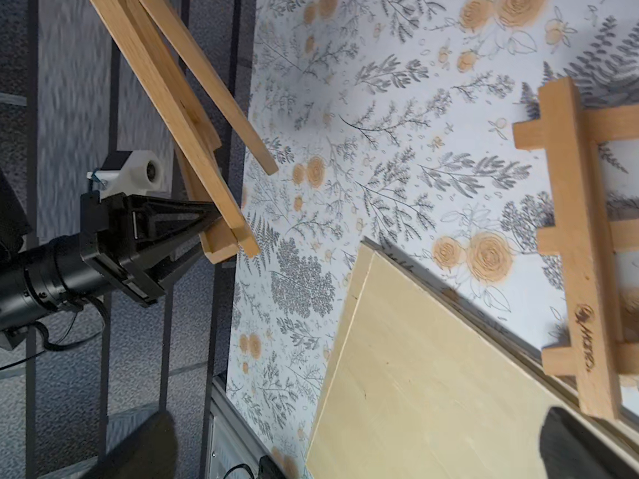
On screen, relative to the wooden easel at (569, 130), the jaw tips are lower.
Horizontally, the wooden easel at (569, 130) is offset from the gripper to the right.
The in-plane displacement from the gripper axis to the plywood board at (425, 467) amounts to 6.5 cm to the right and 27.0 cm down.
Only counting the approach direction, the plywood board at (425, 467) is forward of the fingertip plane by 15.7 cm.
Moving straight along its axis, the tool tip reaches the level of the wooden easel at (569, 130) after 16.6 cm.
